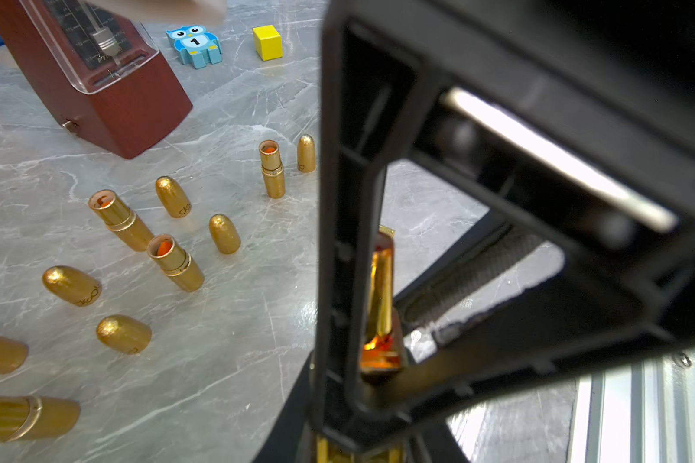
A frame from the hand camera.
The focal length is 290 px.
1. What left/right and up/down correction puts the metronome dead ahead of the jaws? Reply in plain English.
Just 225 millimetres to the left and 69 millimetres up.
2. Can you see if the bullet-shaped gold cap seen at (123, 334) is left of the fingertips?
yes
3. Would the bullet-shaped gold cap seen at (123, 334) remain out ahead of the end effector after it moves 37 millimetres forward?
yes
4. Looking down the gripper's axis, how far ahead of the tips is the metronome? Reply in plain English.
Still 204 millimetres.
